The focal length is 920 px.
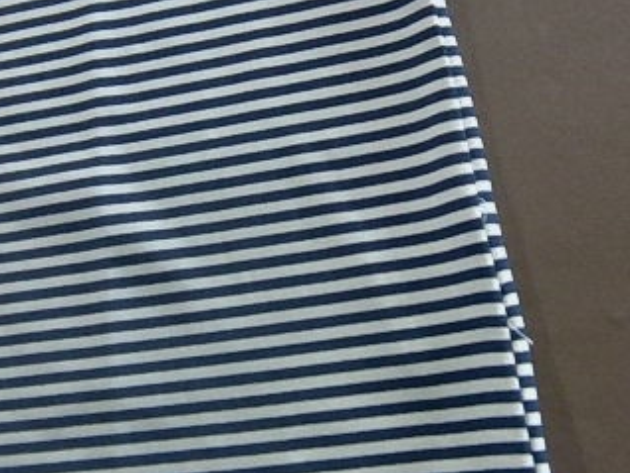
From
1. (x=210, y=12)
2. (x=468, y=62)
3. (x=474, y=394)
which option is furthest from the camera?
(x=210, y=12)

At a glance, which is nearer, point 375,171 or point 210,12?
point 375,171

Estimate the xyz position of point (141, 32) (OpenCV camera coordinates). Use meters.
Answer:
(-0.054, -0.064, 0.291)

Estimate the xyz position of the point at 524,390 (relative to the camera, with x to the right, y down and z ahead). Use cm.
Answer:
(5.4, 4.0, 23.3)

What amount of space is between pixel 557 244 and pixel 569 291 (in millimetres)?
13

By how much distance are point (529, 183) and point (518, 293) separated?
0.101ft

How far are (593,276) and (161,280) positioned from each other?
0.404 ft

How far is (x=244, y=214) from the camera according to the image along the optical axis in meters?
0.270

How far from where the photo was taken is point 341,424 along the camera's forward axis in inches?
9.88

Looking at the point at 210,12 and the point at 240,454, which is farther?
the point at 210,12

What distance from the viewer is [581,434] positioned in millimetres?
233

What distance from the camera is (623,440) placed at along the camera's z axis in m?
0.230

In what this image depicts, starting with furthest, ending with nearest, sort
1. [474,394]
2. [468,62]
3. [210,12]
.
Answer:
[210,12] > [468,62] > [474,394]

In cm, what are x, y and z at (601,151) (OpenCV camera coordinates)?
(7.8, -2.3, 24.3)

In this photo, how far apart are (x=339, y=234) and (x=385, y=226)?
13mm

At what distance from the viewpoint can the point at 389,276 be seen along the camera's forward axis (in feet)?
0.826

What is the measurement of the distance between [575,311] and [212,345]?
0.102 meters

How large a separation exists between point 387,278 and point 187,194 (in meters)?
0.067

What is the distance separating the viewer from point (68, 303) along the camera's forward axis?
0.283 meters

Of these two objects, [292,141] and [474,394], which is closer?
[474,394]

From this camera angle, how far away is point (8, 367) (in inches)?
11.23

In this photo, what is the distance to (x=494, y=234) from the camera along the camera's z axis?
243mm

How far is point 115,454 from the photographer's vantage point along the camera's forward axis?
270 millimetres
